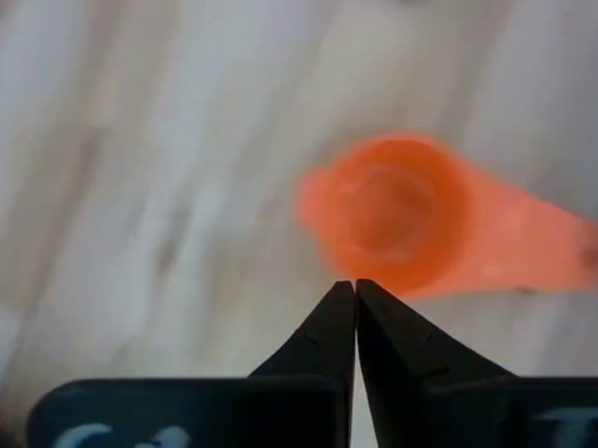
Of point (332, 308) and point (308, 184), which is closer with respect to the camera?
point (332, 308)

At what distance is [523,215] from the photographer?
0.552ft

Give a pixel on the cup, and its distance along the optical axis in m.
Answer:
(394, 213), 0.172 m

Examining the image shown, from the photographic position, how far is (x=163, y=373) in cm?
18.0

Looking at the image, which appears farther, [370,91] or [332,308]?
[370,91]

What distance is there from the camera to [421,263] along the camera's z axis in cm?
17.1

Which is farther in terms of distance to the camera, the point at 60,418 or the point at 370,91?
the point at 370,91

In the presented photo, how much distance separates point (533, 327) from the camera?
171 mm

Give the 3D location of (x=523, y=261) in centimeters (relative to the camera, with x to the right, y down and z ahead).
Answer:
(9.7, 1.6, 16.9)

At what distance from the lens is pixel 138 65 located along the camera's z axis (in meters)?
0.176

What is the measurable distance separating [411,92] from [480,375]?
14.0 cm

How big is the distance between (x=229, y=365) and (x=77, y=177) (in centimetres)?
10.5

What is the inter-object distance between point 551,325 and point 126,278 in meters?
0.187

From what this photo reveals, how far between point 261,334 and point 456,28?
0.514ft

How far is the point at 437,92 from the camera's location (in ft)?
0.559

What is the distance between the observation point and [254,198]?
0.175 meters

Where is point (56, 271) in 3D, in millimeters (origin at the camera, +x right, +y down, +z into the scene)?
(-106, 21, 180)

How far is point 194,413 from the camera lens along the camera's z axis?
0.036m
